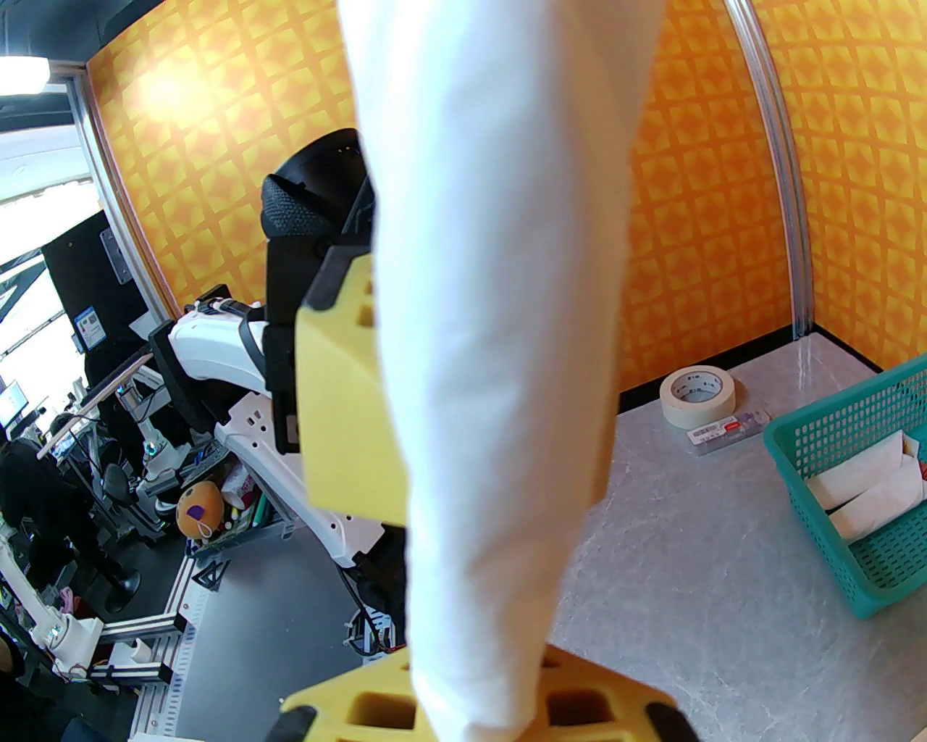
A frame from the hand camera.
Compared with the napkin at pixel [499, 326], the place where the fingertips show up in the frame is lower.
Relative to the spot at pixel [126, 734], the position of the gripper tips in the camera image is higher.
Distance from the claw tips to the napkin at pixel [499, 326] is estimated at 0.08 metres.
